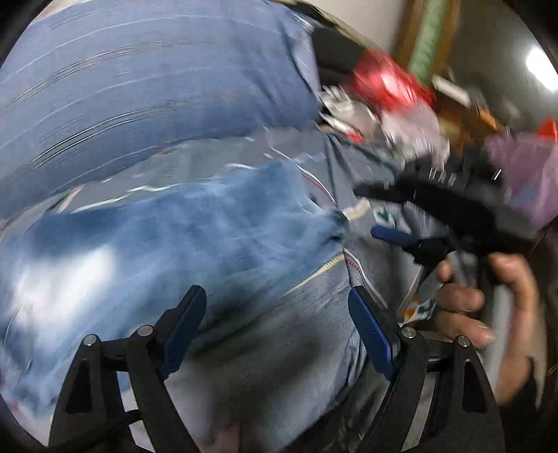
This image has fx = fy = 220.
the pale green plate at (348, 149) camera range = not in frame
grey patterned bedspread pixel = (306, 320)
